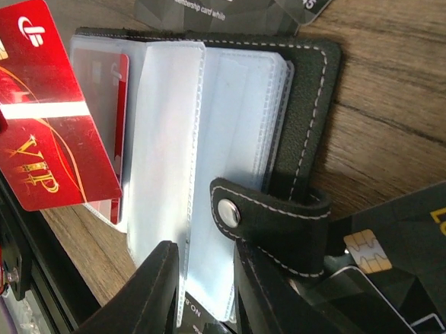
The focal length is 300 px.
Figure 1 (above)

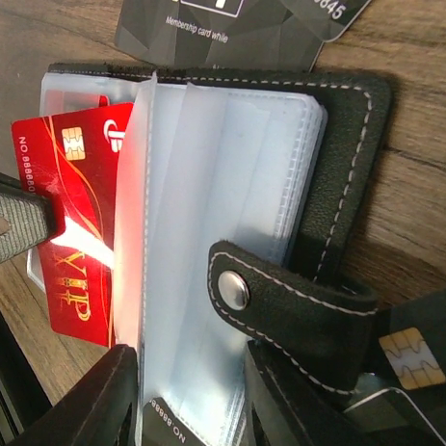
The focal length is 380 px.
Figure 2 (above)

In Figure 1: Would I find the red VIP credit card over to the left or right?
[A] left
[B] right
A
